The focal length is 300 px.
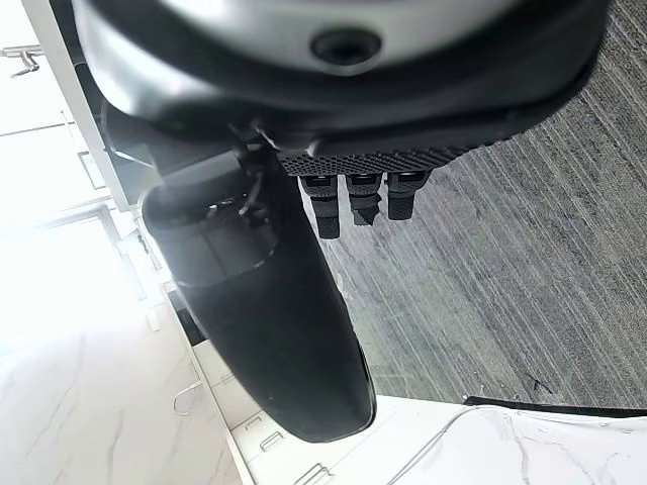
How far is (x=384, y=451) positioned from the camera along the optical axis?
1019mm

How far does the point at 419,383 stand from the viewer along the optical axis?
1.22m

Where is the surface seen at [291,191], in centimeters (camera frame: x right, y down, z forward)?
(-0.6, -1.4, 6.7)

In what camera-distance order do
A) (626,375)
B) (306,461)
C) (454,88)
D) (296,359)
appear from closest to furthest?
(454,88), (296,359), (626,375), (306,461)

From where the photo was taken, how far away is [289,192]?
0.07 metres

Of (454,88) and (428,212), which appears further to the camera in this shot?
(428,212)

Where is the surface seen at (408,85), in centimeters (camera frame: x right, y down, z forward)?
(1.5, -2.8, 5.0)

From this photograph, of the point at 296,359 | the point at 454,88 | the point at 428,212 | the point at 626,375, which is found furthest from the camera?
the point at 428,212

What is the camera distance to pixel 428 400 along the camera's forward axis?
1205 mm

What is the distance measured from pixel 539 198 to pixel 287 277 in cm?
71.7

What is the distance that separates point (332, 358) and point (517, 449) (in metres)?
0.83

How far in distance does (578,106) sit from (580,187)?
0.460ft

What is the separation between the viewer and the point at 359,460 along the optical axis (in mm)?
1061

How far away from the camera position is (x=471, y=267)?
0.81 metres

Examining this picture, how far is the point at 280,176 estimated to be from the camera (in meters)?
0.07

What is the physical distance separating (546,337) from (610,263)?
0.758 feet

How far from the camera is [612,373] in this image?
1.979ft

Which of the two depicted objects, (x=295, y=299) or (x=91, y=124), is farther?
(x=91, y=124)

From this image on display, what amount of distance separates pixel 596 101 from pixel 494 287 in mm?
437

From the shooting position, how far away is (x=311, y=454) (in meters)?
1.32

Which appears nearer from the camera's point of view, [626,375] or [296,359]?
[296,359]

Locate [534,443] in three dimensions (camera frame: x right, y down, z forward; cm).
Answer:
(46.2, 40.8, 65.0)

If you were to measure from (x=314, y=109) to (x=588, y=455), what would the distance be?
80.1cm
